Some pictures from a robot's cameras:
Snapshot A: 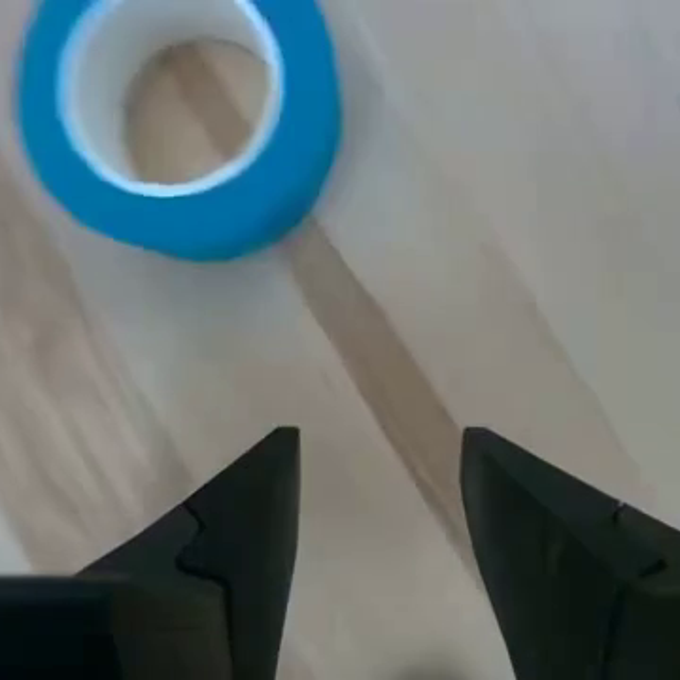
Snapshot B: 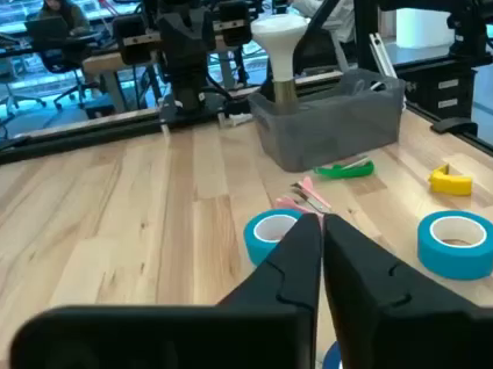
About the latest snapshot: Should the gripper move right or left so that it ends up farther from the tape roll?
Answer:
left
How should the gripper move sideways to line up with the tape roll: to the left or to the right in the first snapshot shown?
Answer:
left
